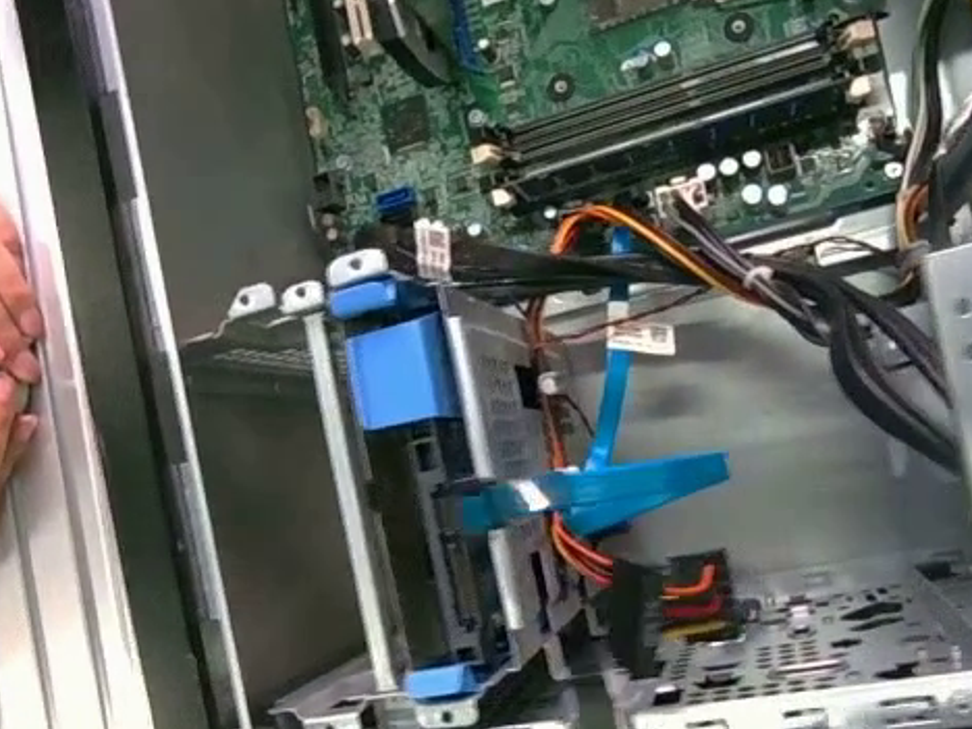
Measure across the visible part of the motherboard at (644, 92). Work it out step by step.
Real span ≈ 25.5 cm
Edge pixels: (305, 96), (885, 90)
Span in the image = √((885 - 305)² + (96 - 90)²) = 580 px
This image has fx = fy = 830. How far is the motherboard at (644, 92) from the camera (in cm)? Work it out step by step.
Depth = focal length × real span / span in the image = 830 × 25.5 / 580 = 36.5 cm
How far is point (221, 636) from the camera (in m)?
0.233
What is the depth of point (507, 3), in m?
0.361
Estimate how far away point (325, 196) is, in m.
0.378
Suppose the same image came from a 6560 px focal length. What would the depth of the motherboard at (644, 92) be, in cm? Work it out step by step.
Depth = focal length × real span / span in the image = 6560 × 25.5 / 580 = 288.4 cm
